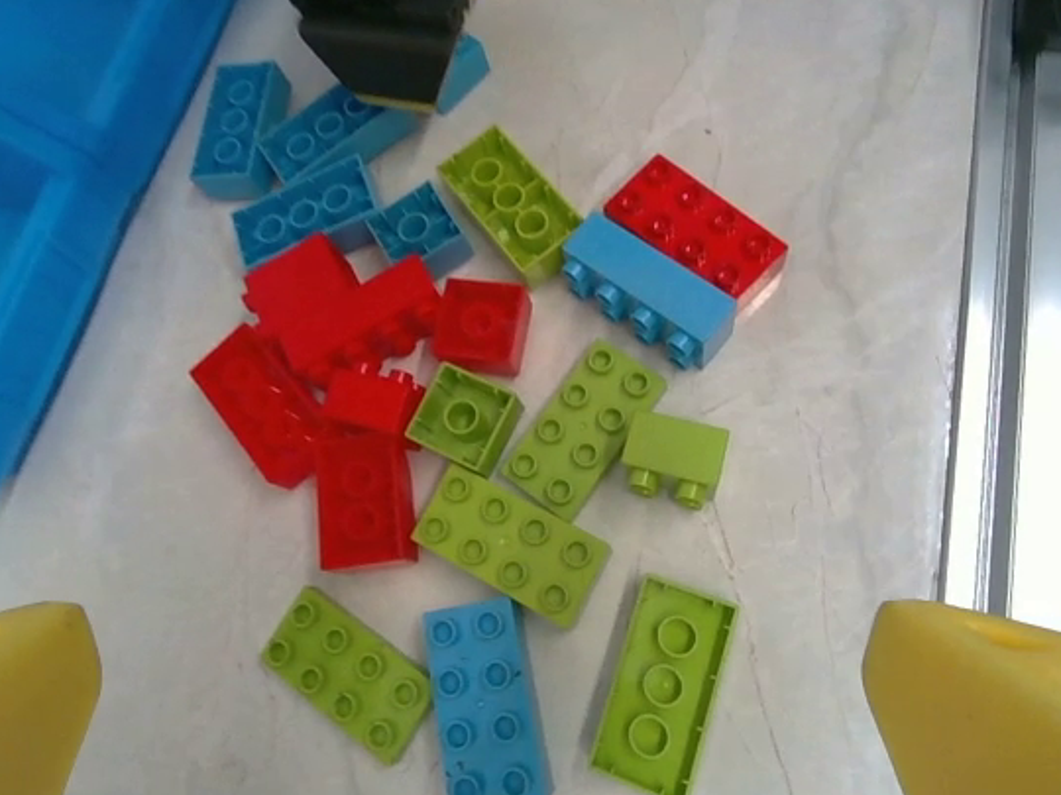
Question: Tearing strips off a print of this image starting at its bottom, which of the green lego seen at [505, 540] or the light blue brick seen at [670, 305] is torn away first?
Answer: The green lego.

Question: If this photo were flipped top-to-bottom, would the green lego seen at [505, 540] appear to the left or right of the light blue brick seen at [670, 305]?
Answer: Left.

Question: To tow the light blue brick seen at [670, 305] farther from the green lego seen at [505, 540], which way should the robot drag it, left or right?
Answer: Right.

